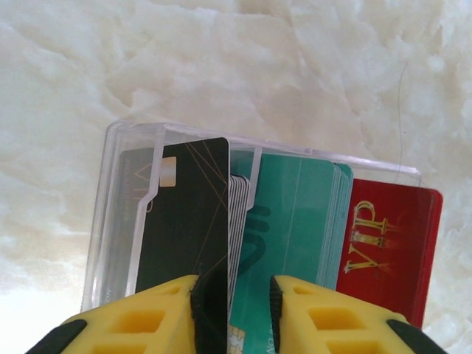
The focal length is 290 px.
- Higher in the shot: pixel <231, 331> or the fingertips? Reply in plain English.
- The fingertips are higher in the shot.
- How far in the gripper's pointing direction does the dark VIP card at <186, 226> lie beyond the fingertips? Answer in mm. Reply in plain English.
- To be level with the dark VIP card at <186, 226>, the gripper must still advance 8 millimetres.
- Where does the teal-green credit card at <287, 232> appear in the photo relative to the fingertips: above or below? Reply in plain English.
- The teal-green credit card at <287, 232> appears above the fingertips in the photo.
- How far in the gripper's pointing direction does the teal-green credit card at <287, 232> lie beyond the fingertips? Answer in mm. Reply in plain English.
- To be level with the teal-green credit card at <287, 232>, the gripper must still advance 9 millimetres.
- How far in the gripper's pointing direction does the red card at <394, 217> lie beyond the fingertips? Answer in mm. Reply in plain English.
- To be level with the red card at <394, 217>, the gripper must still advance 16 millimetres.
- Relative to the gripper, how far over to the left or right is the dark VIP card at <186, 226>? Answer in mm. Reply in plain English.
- The lateral offset of the dark VIP card at <186, 226> from the gripper fingertips is 16 millimetres left.
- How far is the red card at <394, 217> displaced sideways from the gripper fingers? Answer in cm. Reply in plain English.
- The horizontal offset in the image from the tool tip to the red card at <394, 217> is 5.4 centimetres right.
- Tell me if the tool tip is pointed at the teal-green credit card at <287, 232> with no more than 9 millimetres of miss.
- No
